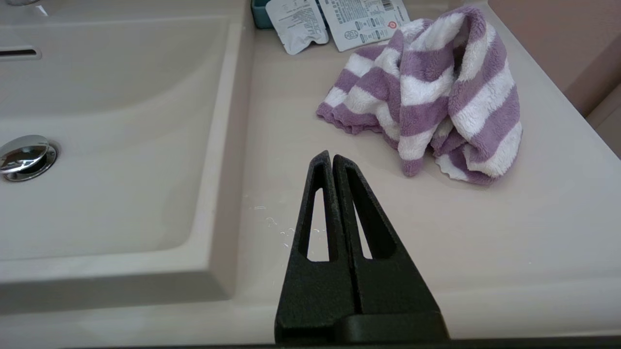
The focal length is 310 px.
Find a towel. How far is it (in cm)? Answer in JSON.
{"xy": [427, 91], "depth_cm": 26.6}
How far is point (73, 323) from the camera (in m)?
0.24
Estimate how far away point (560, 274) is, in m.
0.24
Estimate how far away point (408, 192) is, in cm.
29.3
